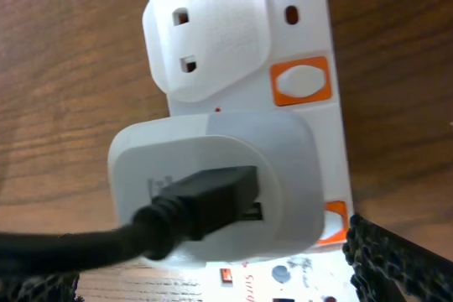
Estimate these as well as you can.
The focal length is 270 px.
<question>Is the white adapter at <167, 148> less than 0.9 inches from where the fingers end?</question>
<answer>No</answer>
